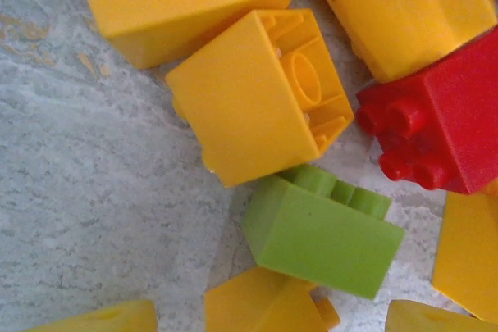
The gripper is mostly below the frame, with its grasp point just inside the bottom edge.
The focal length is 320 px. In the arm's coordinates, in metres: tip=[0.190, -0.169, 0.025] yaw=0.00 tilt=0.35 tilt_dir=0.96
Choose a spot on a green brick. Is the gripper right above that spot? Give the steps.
Green brick: at (316, 229)
Going straight down, the gripper lands at: (271, 318)
Offset right in the picture ≈ 0.006 m
Offset up in the picture ≈ 0.031 m
Picture right, in the arm's axes = (cos(yaw), sin(yaw)) = (cos(0.00), sin(0.00)) = (1.000, 0.000)
Picture up, in the arm's axes = (-sin(yaw), cos(yaw)) = (0.000, 1.000)
Move = offset right · picture right + offset up · picture up = 0.006 · (1.000, 0.000) + 0.031 · (0.000, 1.000) = (0.006, 0.031) m
New position = tip + move = (0.190, -0.169) + (0.006, 0.031) = (0.196, -0.138) m
Length of the move = √(0.006² + 0.031²) = 0.032 m
Lined up (within 0.02 m)? 0.032 ≥ 0.02, so no
